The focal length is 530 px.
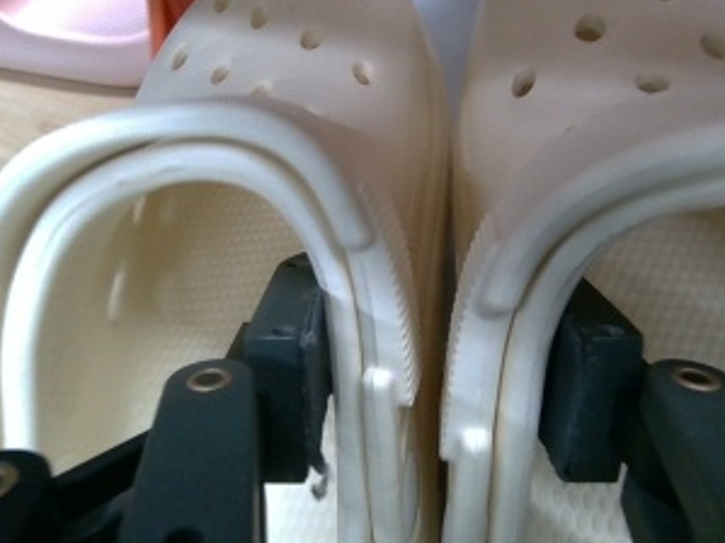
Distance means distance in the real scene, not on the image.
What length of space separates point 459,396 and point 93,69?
0.266 metres

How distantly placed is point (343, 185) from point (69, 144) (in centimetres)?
4.3

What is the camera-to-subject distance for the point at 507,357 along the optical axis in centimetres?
7.6

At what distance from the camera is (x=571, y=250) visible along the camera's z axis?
7.0 cm

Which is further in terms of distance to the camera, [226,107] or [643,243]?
[643,243]

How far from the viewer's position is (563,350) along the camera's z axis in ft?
0.247

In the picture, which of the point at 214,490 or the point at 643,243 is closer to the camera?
the point at 214,490

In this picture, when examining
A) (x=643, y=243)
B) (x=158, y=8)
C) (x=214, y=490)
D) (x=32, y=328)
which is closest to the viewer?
(x=214, y=490)

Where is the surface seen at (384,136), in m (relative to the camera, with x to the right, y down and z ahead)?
(0.005, -0.028, 0.108)

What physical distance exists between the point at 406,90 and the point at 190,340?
9.0cm

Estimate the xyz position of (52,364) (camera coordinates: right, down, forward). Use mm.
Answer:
(-60, 18, 103)

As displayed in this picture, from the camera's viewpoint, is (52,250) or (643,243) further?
(643,243)

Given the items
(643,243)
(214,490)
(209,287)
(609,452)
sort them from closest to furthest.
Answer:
(214,490)
(609,452)
(643,243)
(209,287)

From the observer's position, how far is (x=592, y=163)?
64mm

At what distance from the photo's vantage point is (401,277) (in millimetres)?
83

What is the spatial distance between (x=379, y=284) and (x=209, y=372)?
2.8 cm

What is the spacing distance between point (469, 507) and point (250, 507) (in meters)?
0.044

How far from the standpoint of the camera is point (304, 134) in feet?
0.246

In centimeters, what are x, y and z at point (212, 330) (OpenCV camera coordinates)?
(-4.2, 1.7, 15.0)

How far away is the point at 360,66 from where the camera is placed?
0.117 metres

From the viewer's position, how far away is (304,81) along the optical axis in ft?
0.380

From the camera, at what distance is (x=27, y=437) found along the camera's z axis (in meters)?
0.101
